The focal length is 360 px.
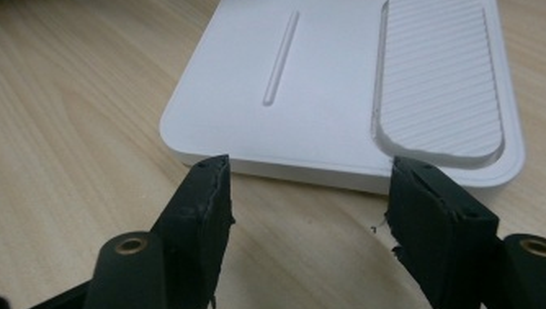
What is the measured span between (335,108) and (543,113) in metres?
0.086

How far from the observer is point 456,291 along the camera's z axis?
2.68 inches

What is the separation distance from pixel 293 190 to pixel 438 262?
0.204 feet

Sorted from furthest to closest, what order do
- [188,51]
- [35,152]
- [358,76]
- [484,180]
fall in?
[188,51]
[35,152]
[358,76]
[484,180]

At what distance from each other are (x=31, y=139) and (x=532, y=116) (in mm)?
201

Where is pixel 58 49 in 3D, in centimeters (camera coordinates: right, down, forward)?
(-10.9, -5.3, 18.1)

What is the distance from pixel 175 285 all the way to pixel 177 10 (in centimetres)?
16.4

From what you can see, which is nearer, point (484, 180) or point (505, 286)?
point (505, 286)

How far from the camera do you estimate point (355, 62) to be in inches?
5.02

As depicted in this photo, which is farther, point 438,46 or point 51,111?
point 51,111

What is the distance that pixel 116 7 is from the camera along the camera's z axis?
0.199m

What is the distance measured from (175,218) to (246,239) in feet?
0.177

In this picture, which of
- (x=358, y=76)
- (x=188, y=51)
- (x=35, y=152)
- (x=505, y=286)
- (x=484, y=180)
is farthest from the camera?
(x=188, y=51)

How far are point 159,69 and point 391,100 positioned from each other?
10.9 centimetres

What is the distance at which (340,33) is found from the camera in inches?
5.55

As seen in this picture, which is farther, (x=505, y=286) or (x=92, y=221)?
(x=92, y=221)

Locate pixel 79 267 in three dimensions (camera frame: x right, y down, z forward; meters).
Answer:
(-0.063, 0.037, 0.117)

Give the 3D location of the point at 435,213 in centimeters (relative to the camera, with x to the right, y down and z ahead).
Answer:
(3.3, 1.2, 7.1)

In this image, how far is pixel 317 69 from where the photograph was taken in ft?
0.419

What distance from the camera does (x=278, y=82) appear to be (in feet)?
0.408

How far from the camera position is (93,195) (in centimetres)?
13.2

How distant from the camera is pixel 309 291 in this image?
106mm

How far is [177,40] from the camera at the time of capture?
178 millimetres
